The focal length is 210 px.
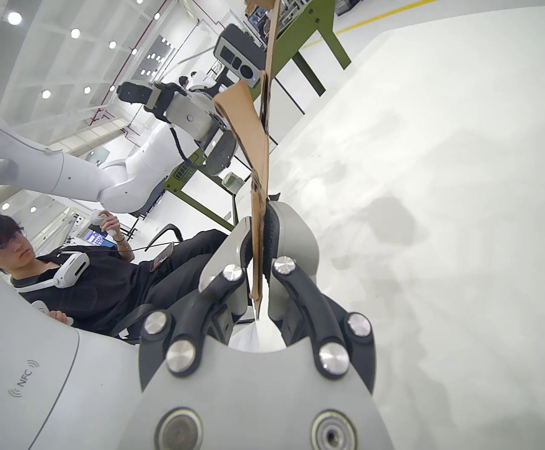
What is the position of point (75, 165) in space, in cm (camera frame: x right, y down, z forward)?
(-35.6, -10.5, 38.5)

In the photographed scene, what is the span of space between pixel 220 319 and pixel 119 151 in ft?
22.12

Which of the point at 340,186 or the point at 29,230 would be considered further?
the point at 29,230

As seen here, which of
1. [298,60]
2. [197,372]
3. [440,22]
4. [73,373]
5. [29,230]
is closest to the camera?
[197,372]

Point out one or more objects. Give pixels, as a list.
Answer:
- cardboard [255, 178]

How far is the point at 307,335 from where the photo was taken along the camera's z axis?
0.223 feet

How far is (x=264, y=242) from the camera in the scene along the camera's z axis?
0.373 feet

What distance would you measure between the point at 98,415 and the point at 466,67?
2.127 feet

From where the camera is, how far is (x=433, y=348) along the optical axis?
0.15m

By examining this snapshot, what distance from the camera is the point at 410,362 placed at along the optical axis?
160 mm

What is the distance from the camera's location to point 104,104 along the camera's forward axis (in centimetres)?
534.6

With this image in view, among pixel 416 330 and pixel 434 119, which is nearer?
pixel 416 330

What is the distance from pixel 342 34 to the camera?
286.9 centimetres

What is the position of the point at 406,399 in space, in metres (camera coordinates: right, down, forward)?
(0.119, 0.144, 0.149)

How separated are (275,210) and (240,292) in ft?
0.15

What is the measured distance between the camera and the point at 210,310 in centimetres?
7.4

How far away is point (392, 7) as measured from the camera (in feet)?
6.88

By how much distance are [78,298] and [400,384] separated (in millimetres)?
994
